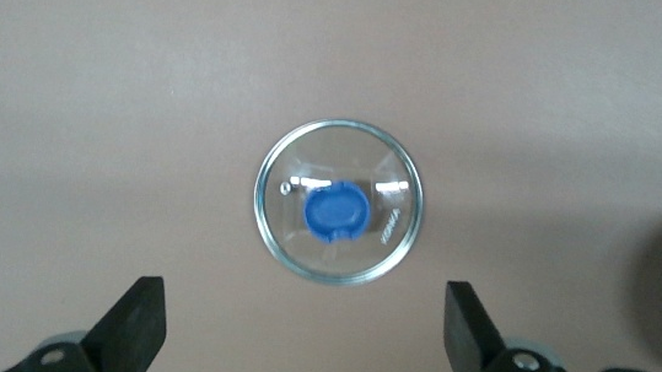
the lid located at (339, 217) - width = 172 mm
